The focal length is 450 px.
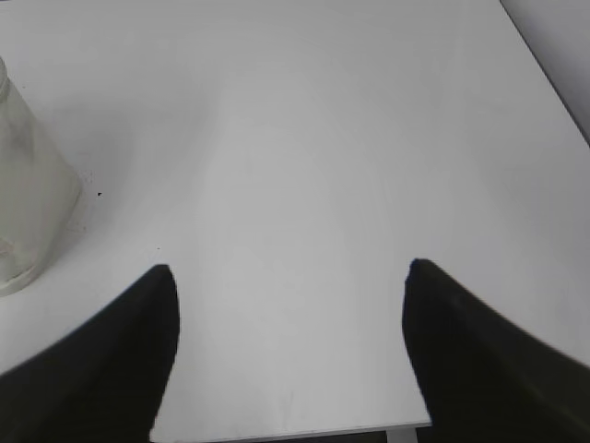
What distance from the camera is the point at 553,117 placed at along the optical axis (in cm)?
44.8

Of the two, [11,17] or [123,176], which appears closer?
[123,176]

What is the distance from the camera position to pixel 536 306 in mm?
341

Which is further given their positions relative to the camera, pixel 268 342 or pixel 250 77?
pixel 250 77

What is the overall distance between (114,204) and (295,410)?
0.791 feet

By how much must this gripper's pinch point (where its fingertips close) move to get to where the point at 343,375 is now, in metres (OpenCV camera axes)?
(0.034, 0.094, 0.198)

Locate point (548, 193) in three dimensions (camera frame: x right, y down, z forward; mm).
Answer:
(220, -10, 398)

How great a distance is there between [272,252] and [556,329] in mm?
220

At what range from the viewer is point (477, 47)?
51.3 cm

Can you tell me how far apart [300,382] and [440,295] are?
0.807ft

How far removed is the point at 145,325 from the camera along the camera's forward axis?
97 mm

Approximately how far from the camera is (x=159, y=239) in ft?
1.28

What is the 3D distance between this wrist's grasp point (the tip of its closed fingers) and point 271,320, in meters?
0.23

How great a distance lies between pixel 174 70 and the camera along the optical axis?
517 mm

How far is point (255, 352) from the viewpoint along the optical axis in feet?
1.09

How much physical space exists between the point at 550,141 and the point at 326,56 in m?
0.25

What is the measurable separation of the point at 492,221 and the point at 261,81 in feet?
0.91

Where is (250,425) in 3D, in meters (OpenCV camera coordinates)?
(-0.031, 0.147, 0.304)

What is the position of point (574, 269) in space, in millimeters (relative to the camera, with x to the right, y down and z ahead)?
(217, 51, 357)

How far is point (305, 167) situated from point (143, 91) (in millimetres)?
209

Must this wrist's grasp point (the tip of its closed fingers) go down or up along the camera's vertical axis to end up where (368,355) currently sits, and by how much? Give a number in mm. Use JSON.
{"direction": "down", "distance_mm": 83}

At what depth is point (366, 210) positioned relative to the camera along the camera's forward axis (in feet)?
1.30

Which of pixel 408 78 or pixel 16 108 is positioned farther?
pixel 408 78

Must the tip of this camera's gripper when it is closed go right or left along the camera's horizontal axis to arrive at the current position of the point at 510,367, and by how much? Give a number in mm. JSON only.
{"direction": "right", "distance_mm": 35}

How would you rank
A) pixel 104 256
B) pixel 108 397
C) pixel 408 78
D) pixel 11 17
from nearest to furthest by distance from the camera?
pixel 108 397, pixel 104 256, pixel 408 78, pixel 11 17

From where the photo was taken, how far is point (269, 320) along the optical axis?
0.34 m

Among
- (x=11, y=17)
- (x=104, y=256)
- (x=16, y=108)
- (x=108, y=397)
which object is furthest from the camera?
(x=11, y=17)
